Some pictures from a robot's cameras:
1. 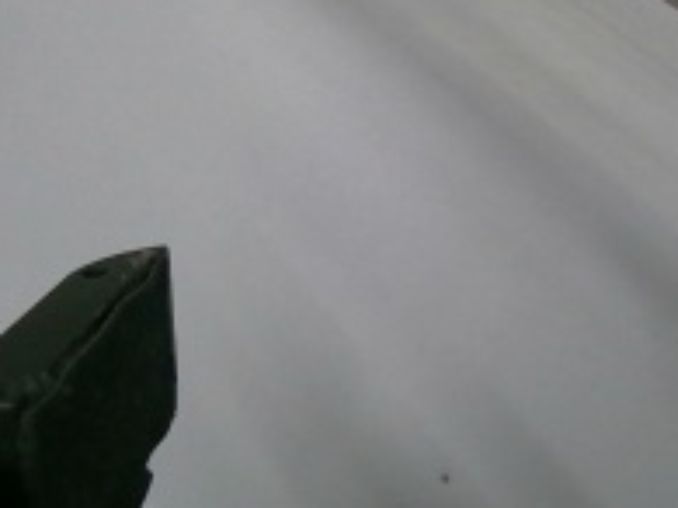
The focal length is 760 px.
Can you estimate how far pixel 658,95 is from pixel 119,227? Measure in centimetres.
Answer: 12.9
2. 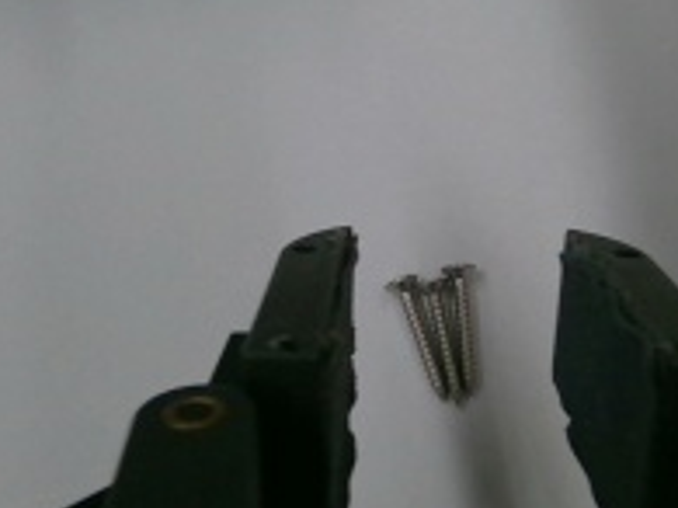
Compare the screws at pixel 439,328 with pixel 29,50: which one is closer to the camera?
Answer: screws at pixel 439,328
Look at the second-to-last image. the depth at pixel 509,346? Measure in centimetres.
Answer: 14.7
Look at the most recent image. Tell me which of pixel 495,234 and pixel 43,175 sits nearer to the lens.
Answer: pixel 495,234
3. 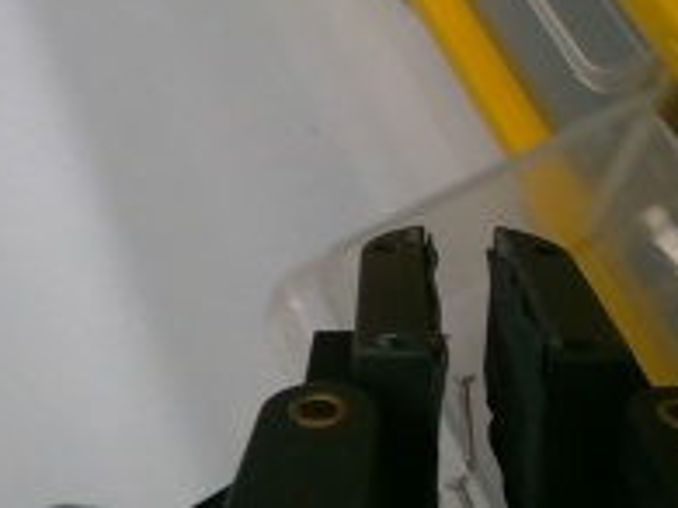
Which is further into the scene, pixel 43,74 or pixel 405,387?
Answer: pixel 43,74
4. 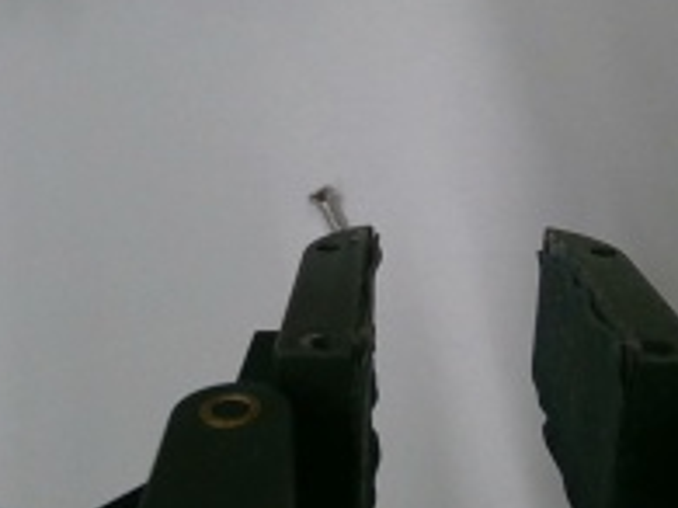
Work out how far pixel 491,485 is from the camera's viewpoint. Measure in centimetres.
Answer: 15.9
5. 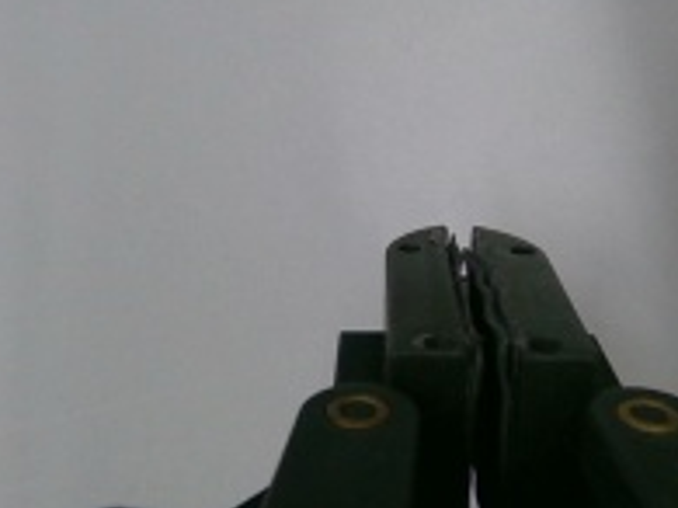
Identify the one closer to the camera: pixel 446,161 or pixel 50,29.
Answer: pixel 446,161
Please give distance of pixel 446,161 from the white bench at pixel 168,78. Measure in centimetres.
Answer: 6.2
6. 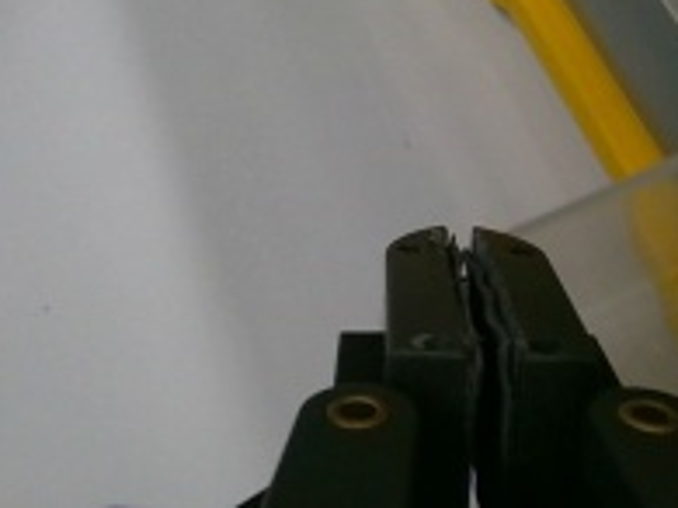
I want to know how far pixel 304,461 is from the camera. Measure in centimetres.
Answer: 6.3
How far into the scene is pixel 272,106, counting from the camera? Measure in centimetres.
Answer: 25.8
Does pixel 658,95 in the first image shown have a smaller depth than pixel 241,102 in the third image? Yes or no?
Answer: Yes.
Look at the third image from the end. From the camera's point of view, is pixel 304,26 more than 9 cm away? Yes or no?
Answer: Yes.
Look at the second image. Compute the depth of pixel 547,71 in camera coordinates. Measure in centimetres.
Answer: 16.0
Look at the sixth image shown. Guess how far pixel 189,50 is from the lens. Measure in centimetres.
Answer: 27.2
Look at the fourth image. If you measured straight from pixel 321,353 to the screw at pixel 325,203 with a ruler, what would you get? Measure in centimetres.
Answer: 11.3
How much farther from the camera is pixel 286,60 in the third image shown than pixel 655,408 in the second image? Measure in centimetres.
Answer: 19.6
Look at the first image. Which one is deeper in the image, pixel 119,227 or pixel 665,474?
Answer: pixel 119,227
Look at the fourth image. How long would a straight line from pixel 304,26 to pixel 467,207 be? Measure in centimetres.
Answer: 7.0
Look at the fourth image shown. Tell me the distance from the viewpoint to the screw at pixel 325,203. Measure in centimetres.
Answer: 18.7
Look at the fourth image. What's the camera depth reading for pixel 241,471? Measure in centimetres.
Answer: 6.4
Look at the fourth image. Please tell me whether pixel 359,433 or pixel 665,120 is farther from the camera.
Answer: pixel 665,120
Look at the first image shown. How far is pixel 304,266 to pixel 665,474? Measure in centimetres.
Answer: 8.1
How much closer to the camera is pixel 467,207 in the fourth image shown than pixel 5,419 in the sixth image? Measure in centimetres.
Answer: 5.9
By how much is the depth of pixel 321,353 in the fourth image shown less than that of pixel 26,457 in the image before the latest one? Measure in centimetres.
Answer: 6.8
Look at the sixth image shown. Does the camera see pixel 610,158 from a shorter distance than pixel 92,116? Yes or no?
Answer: Yes.
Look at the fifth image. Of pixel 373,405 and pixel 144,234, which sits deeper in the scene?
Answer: pixel 144,234
